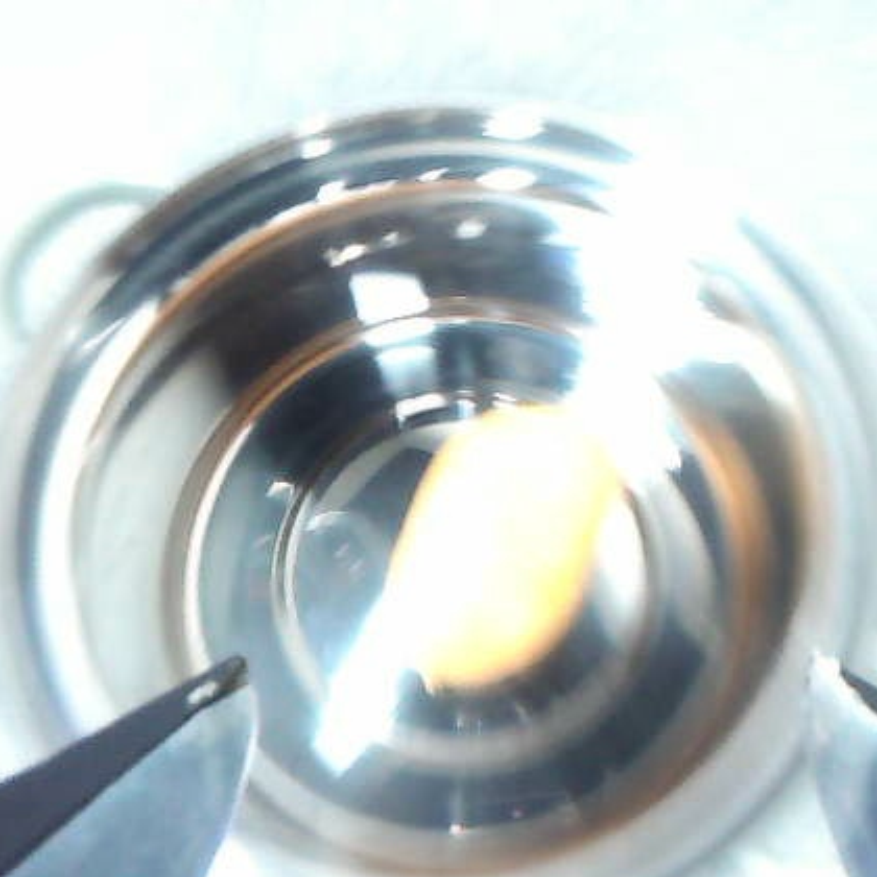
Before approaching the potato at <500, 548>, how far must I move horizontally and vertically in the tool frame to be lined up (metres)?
Left: 0.009 m, then down: 0.037 m
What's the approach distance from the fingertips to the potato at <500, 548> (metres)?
Approx. 0.127 m
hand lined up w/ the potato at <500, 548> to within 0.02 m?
No
